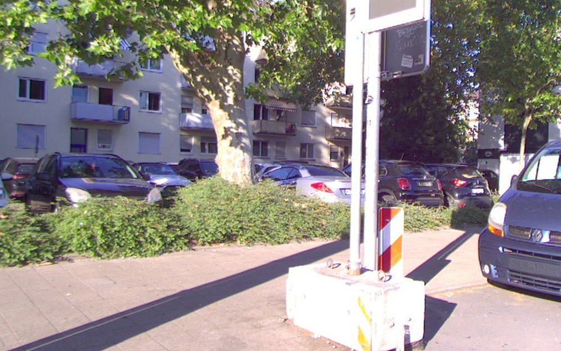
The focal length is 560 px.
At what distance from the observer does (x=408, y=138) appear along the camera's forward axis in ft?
108

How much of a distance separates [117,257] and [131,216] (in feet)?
2.48

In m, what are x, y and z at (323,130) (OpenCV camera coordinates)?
(3.78, -3.78, 48.56)

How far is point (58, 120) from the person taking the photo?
1437 inches

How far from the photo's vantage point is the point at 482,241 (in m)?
6.56

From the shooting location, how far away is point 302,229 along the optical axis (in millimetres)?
9927

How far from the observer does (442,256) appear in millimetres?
8598

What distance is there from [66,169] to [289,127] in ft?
115

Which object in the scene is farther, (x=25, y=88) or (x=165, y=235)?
(x=25, y=88)

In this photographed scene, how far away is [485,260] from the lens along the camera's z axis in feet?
21.5

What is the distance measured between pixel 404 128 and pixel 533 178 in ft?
91.7

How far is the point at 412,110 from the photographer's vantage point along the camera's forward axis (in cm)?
3305

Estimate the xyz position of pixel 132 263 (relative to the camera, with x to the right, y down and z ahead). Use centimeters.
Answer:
(-184, 107, 724)

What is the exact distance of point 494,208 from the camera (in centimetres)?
675

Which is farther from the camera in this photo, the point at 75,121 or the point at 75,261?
the point at 75,121

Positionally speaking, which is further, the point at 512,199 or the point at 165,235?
the point at 165,235

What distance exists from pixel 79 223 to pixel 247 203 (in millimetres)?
2884

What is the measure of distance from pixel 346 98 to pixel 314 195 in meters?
38.0

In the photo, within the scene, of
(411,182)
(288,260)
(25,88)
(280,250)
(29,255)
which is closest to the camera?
(29,255)

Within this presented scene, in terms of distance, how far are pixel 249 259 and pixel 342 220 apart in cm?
310

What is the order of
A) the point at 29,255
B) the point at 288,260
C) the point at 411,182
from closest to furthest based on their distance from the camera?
1. the point at 29,255
2. the point at 288,260
3. the point at 411,182

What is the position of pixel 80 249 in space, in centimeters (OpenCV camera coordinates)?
(-258, 92, 752)

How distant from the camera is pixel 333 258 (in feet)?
26.4
